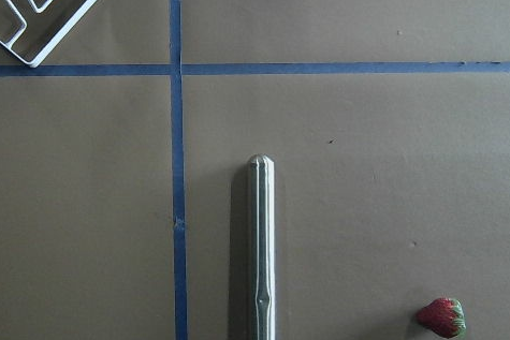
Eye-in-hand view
Is the tiny red strawberry located at (441, 315) narrow enough to fit in the gripper, which opens to 2 in? Answer in JSON. -> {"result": true}
Right or left? Which way must the tiny red strawberry located at (441, 315) be moved for it to appear horizontally centred in the photo? Answer in JSON. -> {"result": "left"}
